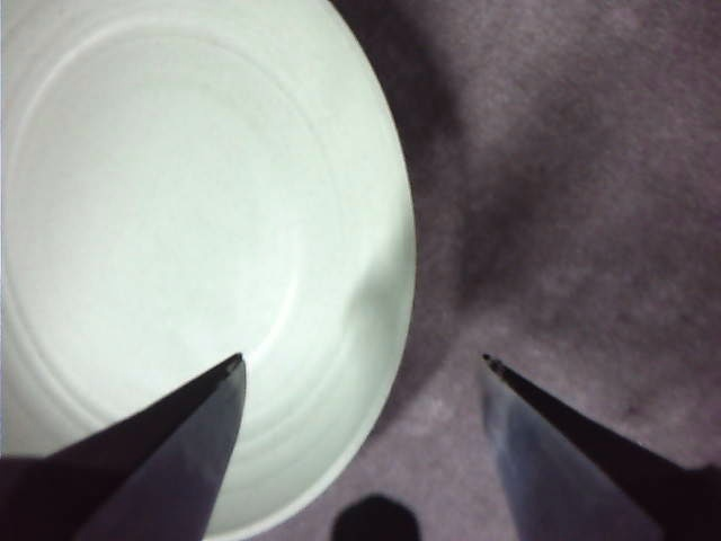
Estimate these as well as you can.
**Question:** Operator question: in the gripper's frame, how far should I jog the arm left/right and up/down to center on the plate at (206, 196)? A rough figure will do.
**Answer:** It's 0.06 meters left and 0.03 meters up.

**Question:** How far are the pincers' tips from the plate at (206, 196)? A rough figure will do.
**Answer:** The gap is 0.09 meters.

